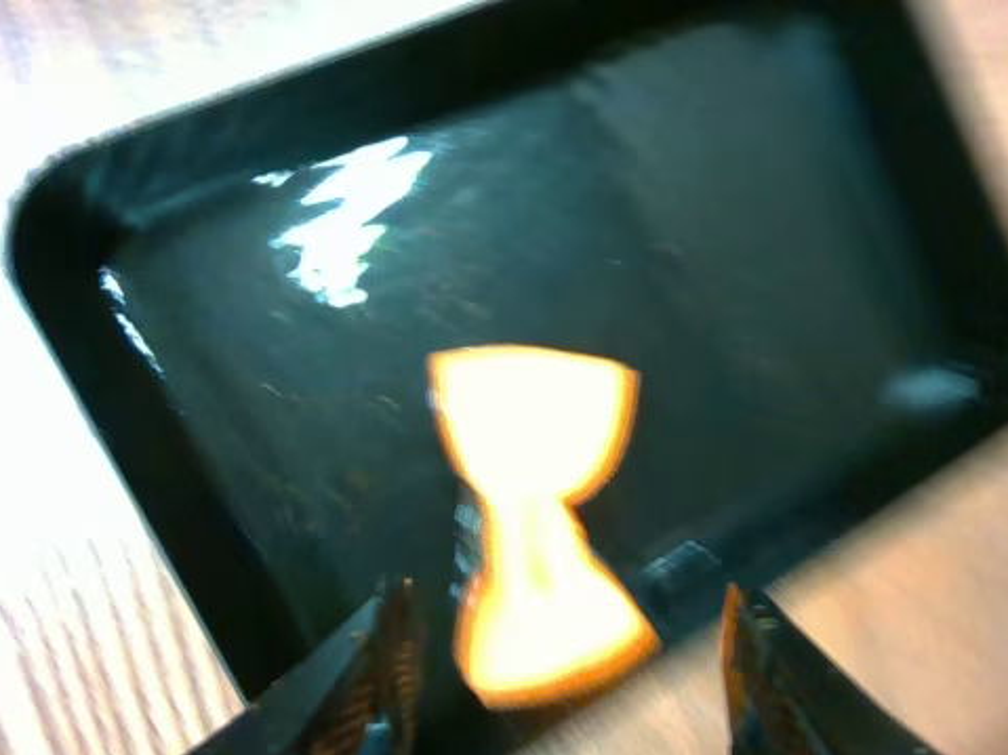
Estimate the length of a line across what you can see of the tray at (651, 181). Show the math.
True size ≈ 27.1 cm
Edge pixels: (144, 512), (968, 159)
Apparent size = sqrt((968 - 144)^2 + (512 - 159)^2) = 896 px
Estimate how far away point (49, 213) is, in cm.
16.9
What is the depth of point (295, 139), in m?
0.203
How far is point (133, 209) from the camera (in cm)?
19.3
